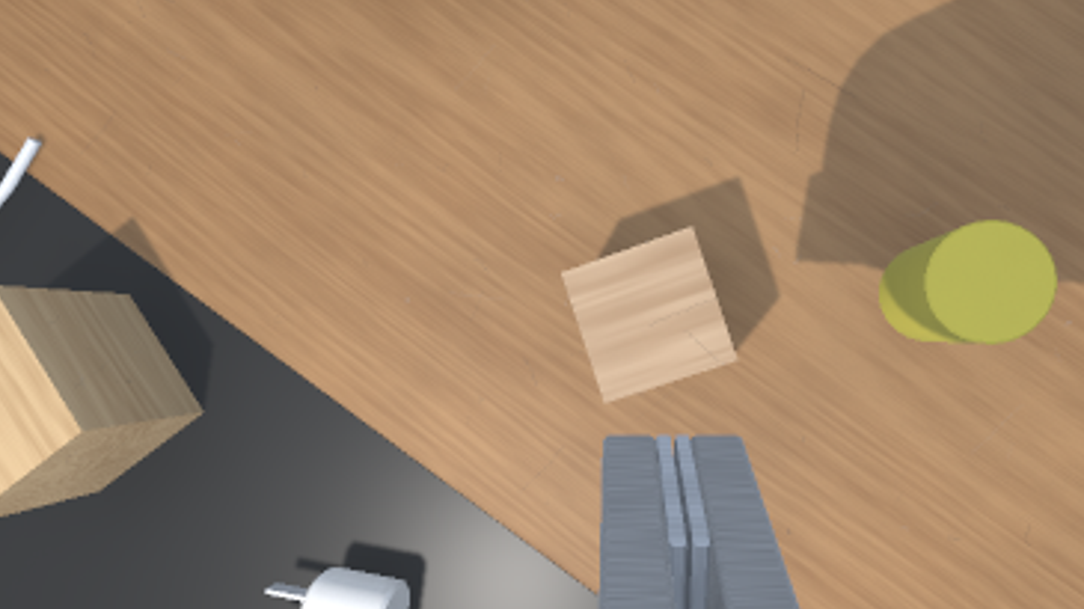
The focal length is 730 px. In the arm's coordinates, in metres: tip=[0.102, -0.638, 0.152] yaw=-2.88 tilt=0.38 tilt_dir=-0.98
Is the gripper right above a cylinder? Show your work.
Cylinder: at (969, 286)
Spot straight below the gripper: (688, 412)
Gap right in the image ≈ 0.069 m
Gap up in the image ≈ 0.037 m
Image right, in the arm's axes = (cos(yaw), sin(yaw)) = (cos(-2.88), sin(-2.88)) = (-0.966, -0.259)
Image up, in the arm's axes = (-sin(yaw), cos(yaw)) = (0.259, -0.966)
Move = gap right * image right + gap up * image up = 0.069 * (-0.966, -0.259) + 0.037 * (0.259, -0.966) = (-0.057, -0.054) m
Target = tip + move = (0.102, -0.638) + (-0.057, -0.054) = (0.045, -0.692) m
Length of the move = sqrt((-0.057)^2 + (-0.054)^2) = 0.079 m
Lined up (within 0.02 m)? 0.079 >= 0.02, so no
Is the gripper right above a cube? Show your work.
Cube: at (648, 316)
Spot straight below the gripper: (688, 412)
Gap right in the image ≈ -0.009 m
Gap up in the image ≈ 0.030 m
Image right, in the arm's axes = (cos(yaw), sin(yaw)) = (cos(-2.88), sin(-2.88)) = (-0.966, -0.259)
Image up, in the arm's axes = (-sin(yaw), cos(yaw)) = (0.259, -0.966)
Move = gap right * image right + gap up * image up = -0.009 * (-0.966, -0.259) + 0.030 * (0.259, -0.966) = (0.016, -0.027) m
Target = tip + move = (0.102, -0.638) + (0.016, -0.027) = (0.118, -0.665) m
Length of the move = sqrt(0.016^2 + (-0.027)^2) = 0.031 m
Lined up (within 0.02 m)? 0.031 >= 0.02, so no
